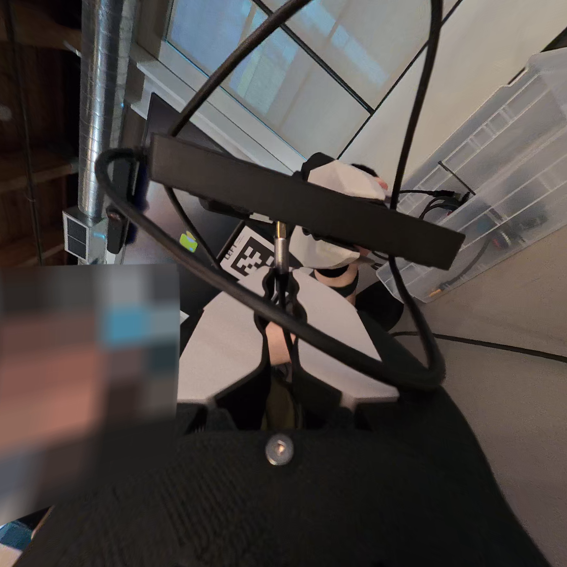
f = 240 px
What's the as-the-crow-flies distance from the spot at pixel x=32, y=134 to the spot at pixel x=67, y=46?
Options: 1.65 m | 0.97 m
0.97 m
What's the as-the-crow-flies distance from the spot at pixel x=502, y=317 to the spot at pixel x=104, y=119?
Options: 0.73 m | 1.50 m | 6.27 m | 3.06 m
3.06 m
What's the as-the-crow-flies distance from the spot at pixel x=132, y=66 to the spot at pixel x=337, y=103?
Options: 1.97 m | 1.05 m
1.97 m
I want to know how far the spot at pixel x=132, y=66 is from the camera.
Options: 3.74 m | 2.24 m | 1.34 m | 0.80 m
2.24 m
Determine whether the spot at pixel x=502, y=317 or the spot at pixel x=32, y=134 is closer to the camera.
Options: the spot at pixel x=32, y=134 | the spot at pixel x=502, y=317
the spot at pixel x=502, y=317
